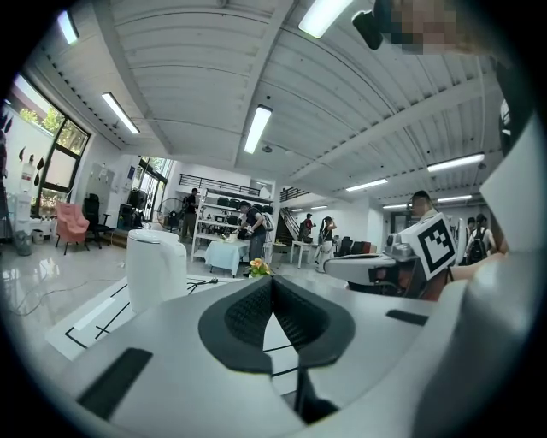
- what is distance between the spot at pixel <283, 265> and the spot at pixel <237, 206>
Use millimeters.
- 2141 millimeters
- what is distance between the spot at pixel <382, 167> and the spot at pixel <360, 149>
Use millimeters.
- 982 millimeters
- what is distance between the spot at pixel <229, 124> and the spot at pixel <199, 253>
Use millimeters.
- 2981 millimeters
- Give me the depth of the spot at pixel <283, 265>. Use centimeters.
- 363.6 centimeters
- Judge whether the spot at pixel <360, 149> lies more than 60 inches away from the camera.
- Yes
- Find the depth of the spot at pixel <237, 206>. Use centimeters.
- 320.3 centimeters
